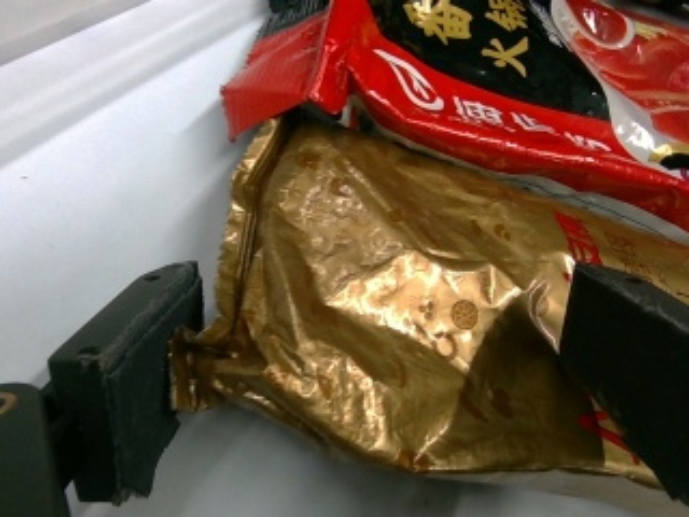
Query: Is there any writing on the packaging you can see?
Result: Yes, there is.
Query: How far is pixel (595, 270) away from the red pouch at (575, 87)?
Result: 11.0 centimetres.
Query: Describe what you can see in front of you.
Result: A crinkled, shiny gold packet lies between my two dark gripper fingers on a pale surface. Behind it is a glossy red and black packet with Chinese characters printed on it.
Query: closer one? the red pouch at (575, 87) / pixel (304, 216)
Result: Pixel (304, 216).
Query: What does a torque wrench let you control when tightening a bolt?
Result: The amount of torque applied
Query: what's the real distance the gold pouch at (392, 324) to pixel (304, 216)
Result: 2.8 centimetres.
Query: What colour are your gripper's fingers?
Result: Black
